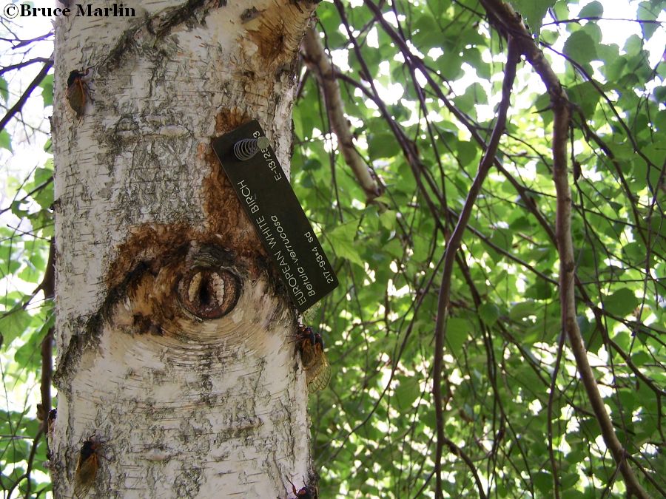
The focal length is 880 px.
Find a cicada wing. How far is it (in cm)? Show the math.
Position in the image: (318, 372)
Endpoints: (313, 392), (322, 350)
Apparent size = √((322 - 313)² + (392 - 350)²) = 43 px
Actual size ≈ 2.4 cm
Distance = focal length × actual size / apparent size = 880 × 2.4 / 43 = 49.1 cm
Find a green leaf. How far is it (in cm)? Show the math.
Position in the image: (346, 242)
Endpoints: (340, 225), (361, 267)
Apparent size = √((361 - 340)² + (267 - 225)²) = 47 px
Actual size ≈ 4.0 cm
Distance = focal length × actual size / apparent size = 880 × 4.0 / 47 = 74.9 cm
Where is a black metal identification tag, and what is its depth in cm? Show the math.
Position in the image: (276, 216)
Endpoints: (233, 131), (319, 299)
Apparent size = √((319 - 233)² + (299 - 131)²) = 189 px
Actual size ≈ 9.8 cm
Distance = focal length × actual size / apparent size = 880 × 9.8 / 189 = 45.6 cm
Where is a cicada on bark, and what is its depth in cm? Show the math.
Position in the image: (313, 358)
Endpoints: (305, 326), (320, 389)
Apparent size = √((320 - 305)² + (389 - 326)²) = 65 px
Actual size ≈ 3.4 cm
Distance = focal length × actual size / apparent size = 880 × 3.4 / 65 = 46.0 cm
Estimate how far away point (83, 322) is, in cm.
43.1
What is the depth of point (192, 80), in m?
0.44
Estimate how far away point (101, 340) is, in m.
0.42
